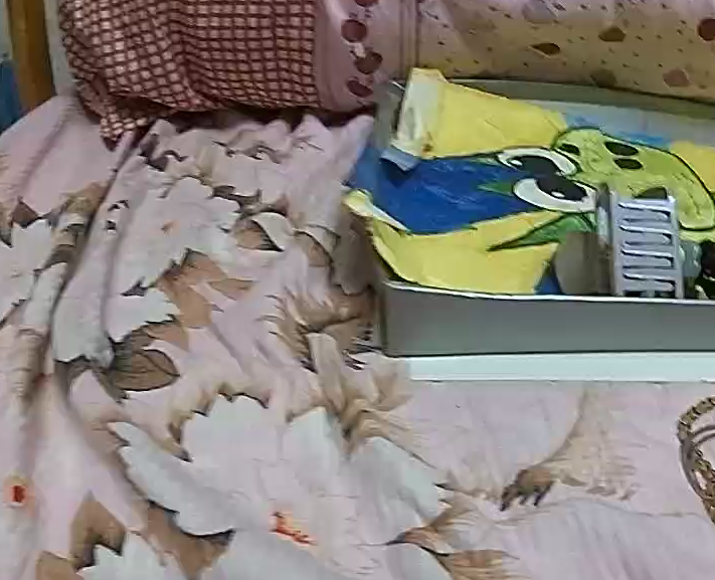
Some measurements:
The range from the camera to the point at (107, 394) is 20.7 cm.
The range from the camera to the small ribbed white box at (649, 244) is 22.6 cm.
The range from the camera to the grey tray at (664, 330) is 22.9 cm.
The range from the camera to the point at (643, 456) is 19.4 cm.
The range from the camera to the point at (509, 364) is 23.8 cm.
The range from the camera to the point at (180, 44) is 42.9 cm.
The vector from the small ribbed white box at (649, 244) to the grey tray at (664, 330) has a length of 3.6 cm.
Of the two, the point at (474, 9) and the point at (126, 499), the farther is the point at (474, 9).
